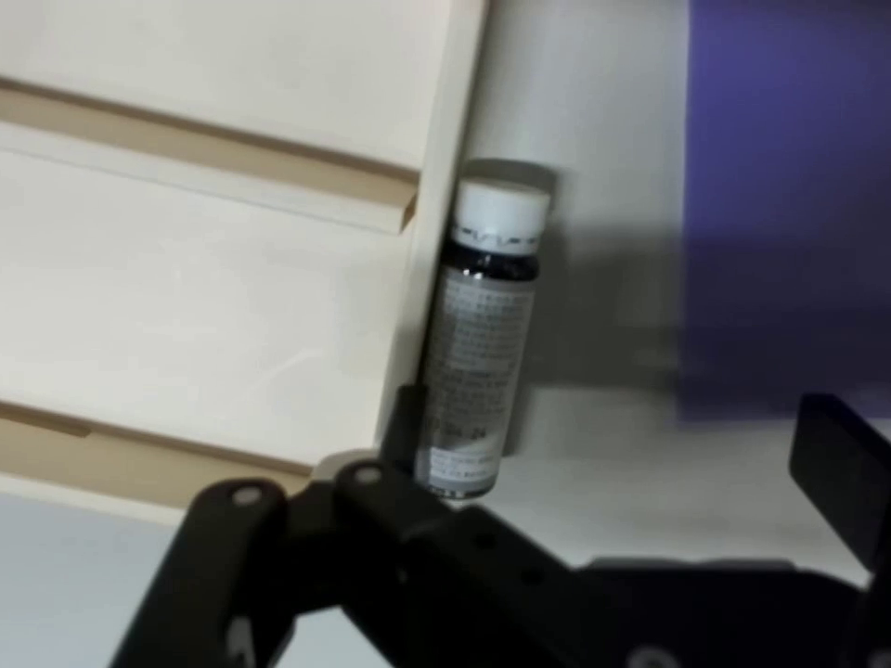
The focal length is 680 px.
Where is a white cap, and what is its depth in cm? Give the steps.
Position in the image: (503, 207)
Endpoints: (455, 209), (545, 224)
Size in pixels = sqrt((545 - 455)^2 + (224 - 209)^2) = 91 px
Physical size ≈ 2.1 cm
Depth = focal length * physical size / size in pixels = 680 * 2.1 / 91 = 15.7 cm
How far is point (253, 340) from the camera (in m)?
0.181
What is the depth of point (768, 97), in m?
0.157
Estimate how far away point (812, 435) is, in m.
0.152
